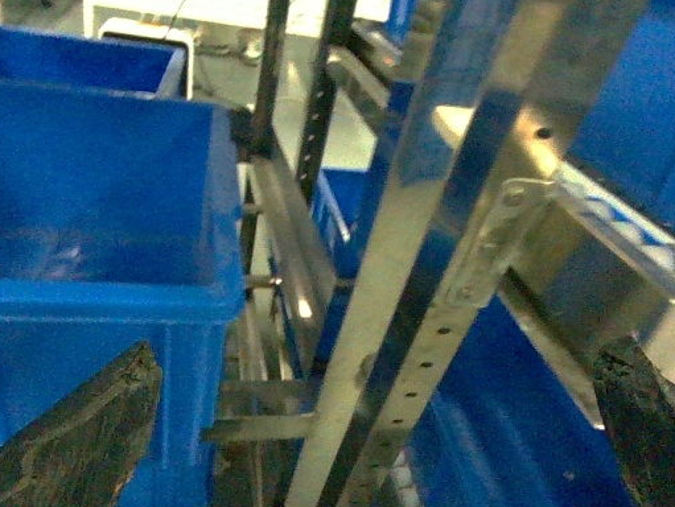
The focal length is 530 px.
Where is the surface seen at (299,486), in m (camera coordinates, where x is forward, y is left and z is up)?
(0.545, 0.039, -0.238)

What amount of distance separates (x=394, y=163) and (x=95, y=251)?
424 mm

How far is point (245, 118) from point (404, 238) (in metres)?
0.79

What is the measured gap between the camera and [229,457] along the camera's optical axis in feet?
3.13

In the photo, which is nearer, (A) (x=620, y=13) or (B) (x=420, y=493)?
(A) (x=620, y=13)

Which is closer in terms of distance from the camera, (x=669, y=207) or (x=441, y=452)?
(x=669, y=207)

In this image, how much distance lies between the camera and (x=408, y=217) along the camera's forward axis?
12.69 inches

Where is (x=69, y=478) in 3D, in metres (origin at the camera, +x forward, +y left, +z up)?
(0.075, 0.038, -0.032)

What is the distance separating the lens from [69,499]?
0.246 ft

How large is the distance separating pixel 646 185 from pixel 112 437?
43.9cm

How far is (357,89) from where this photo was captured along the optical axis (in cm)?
75.6

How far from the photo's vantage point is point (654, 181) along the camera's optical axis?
0.41 meters

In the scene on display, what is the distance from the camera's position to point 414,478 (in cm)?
77.0

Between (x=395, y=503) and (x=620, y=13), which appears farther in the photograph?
(x=395, y=503)

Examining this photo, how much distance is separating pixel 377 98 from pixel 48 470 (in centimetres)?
65.6

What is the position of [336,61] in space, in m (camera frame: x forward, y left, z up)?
(0.864, 0.002, 0.318)

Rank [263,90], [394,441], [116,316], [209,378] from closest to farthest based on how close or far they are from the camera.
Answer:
[116,316], [209,378], [394,441], [263,90]

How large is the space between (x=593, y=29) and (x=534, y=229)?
0.15 meters

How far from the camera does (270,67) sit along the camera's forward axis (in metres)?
0.96

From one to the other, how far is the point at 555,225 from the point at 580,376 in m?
0.10

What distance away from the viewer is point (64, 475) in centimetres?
7.4

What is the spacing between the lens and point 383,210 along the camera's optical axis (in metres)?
0.32

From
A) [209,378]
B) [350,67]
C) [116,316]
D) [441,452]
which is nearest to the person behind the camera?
[116,316]
